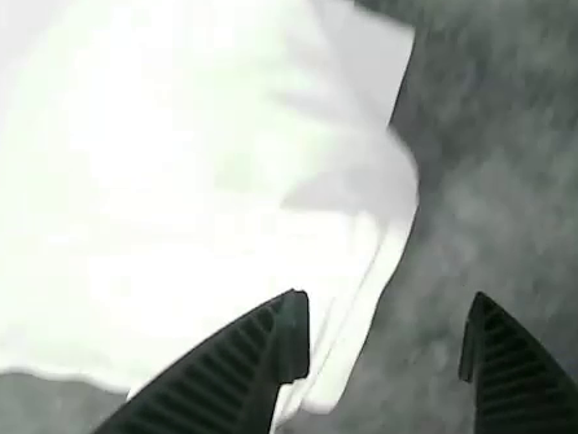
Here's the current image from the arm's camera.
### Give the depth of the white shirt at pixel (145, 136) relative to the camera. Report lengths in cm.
about 18.8 cm

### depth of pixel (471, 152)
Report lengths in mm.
about 181 mm

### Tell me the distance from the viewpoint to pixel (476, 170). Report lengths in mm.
about 183 mm

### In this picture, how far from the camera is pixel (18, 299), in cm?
about 21.2 cm

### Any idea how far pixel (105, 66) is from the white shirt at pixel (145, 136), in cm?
about 2.3 cm

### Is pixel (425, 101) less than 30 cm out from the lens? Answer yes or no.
yes

